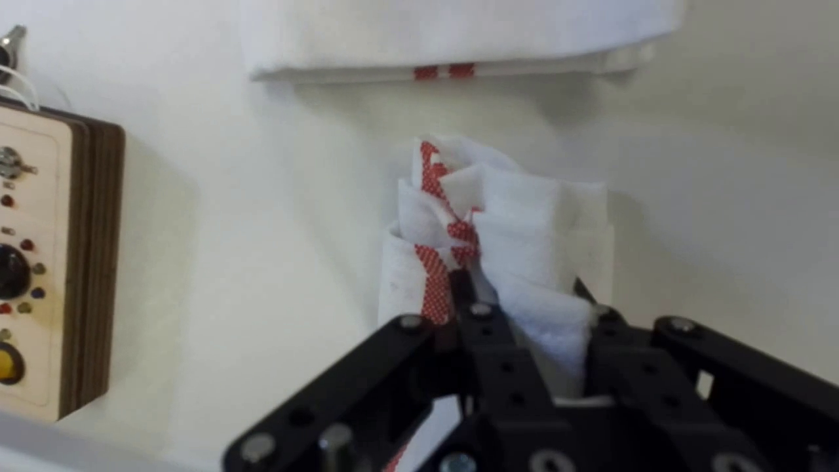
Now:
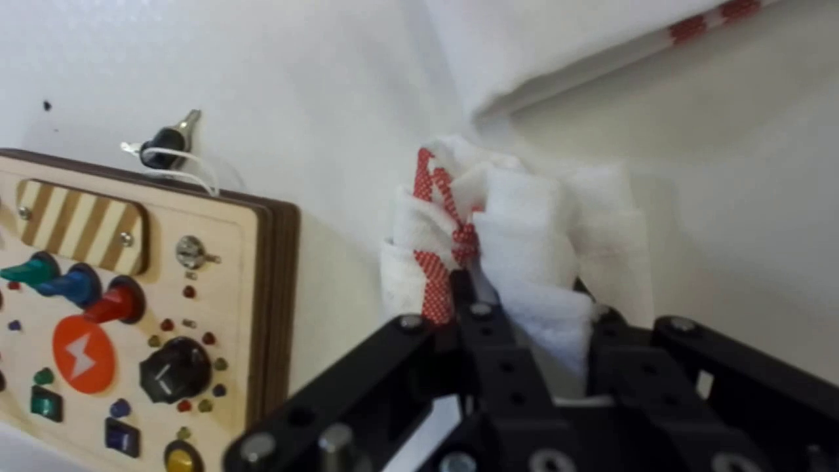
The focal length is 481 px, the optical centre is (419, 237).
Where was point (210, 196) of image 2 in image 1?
[27, 110]
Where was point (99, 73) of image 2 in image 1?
out of view
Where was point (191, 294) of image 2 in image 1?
[9, 202]
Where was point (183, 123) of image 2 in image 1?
[6, 39]
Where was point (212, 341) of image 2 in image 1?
[30, 247]
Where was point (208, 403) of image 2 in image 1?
[27, 305]
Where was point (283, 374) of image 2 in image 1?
[109, 282]
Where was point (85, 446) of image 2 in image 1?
out of view
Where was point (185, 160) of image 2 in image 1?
[9, 76]
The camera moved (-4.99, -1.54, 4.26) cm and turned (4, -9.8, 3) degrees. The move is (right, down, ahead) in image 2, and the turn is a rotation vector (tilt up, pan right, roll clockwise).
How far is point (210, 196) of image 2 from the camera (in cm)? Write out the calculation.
In image 1: (27, 110)
Lens distortion: small
With the camera's turn undone = (27, 110) rotated by (-4, 9.8, -3) degrees = (148, 173)
Shift in x = 148 - 210 = -62 px
Pixels from centre = 148 - 419 = -271 px
Depth = (focal length * move right - pixels from centre * move ahead) / shift = (481 * (-4.99) - (-271) * 4.26) / (-62) = (-2400.19 - (-1154.46)) / (-62) = -1245.73 / (-62) = 20.1 cm
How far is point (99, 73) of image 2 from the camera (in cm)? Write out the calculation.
In image 1: out of view, so can't triangulate
Depth by eye ~ 24.7 cm
